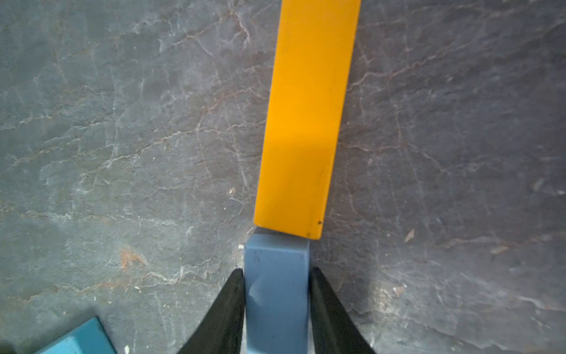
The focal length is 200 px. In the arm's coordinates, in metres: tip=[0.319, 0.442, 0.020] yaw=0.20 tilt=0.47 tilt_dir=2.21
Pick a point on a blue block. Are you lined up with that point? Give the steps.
Blue block: at (276, 255)
Where the gripper would land: (279, 284)
Error right in the picture ≈ 0.001 m
Error up in the picture ≈ 0.018 m
Picture right, in the arm's axes = (cos(yaw), sin(yaw)) = (cos(0.20), sin(0.20)) = (0.980, 0.199)
Picture up, in the arm's axes = (-sin(yaw), cos(yaw)) = (-0.199, 0.980)
Move = error right * picture right + error up * picture up = 0.001 * (0.980, 0.199) + 0.018 * (-0.199, 0.980) = (-0.003, 0.018) m
New position = tip + move = (0.319, 0.442) + (-0.003, 0.018) = (0.316, 0.460) m
Length of the move = sqrt((-0.003)^2 + 0.018^2) = 0.018 m
Lined up (within 0.02 m)? 0.018 < 0.02, so yes
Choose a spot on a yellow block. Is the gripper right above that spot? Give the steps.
Yellow block: at (317, 24)
Where the gripper would land: (279, 284)
Error right in the picture ≈ 0.017 m
Error up in the picture ≈ 0.103 m
Picture right, in the arm's axes = (cos(yaw), sin(yaw)) = (cos(0.20), sin(0.20)) = (0.980, 0.199)
Picture up, in the arm's axes = (-sin(yaw), cos(yaw)) = (-0.199, 0.980)
Move = error right * picture right + error up * picture up = 0.017 * (0.980, 0.199) + 0.103 * (-0.199, 0.980) = (-0.004, 0.104) m
New position = tip + move = (0.319, 0.442) + (-0.004, 0.104) = (0.315, 0.546) m
Length of the move = sqrt((-0.004)^2 + 0.104^2) = 0.104 m
Lined up (within 0.02 m)? 0.104 >= 0.02, so no
